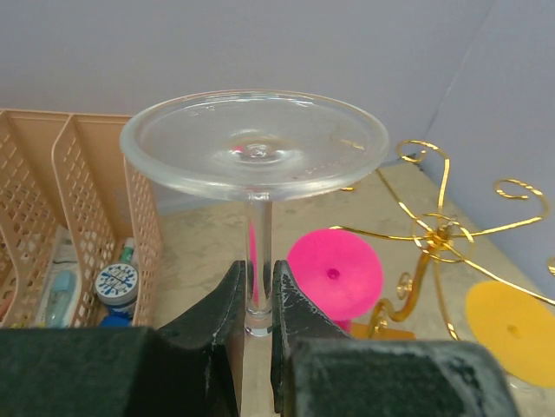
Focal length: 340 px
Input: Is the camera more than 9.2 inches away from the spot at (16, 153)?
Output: Yes.
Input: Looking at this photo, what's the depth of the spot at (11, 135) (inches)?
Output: 17.2 inches.
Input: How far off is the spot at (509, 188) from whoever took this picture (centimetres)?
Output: 73.1 centimetres.
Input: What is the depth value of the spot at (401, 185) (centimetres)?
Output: 85.3 centimetres.
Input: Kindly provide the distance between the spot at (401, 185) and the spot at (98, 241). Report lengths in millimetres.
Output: 684 millimetres.
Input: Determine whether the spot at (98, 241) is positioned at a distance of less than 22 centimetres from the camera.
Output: No.
